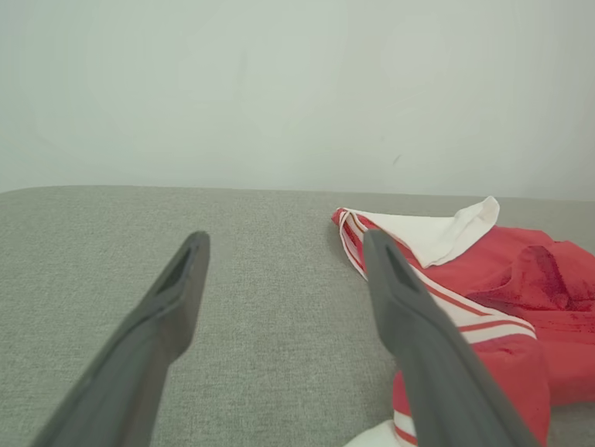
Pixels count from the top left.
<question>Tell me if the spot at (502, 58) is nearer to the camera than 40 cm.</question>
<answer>No</answer>
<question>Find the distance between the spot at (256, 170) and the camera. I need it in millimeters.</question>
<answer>Approx. 631 mm</answer>
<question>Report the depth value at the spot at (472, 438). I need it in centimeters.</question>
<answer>Approx. 5.7 cm</answer>
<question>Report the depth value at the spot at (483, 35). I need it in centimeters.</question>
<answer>Approx. 58.3 cm</answer>
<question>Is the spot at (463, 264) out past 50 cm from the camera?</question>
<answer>No</answer>
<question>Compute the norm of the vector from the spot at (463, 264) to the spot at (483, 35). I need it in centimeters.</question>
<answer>Approx. 44.5 cm</answer>
